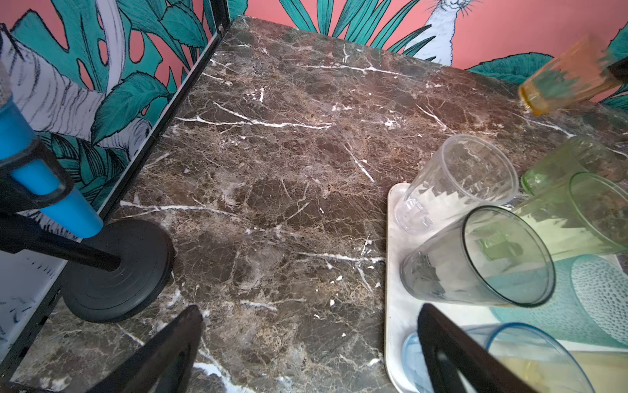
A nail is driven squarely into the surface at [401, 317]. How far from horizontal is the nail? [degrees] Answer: Around 89°.
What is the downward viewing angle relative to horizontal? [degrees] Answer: Around 62°.
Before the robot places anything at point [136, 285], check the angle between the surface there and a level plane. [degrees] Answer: Around 8°.
